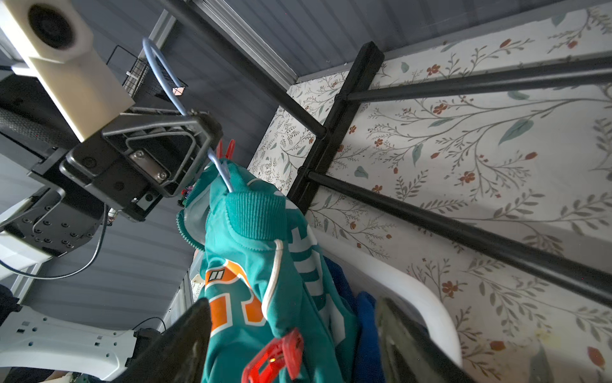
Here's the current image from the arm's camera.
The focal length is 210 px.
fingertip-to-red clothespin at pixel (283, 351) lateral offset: Left 0.8 cm
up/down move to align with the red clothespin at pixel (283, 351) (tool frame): Down 4.8 cm
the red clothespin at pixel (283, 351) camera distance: 12.5 cm
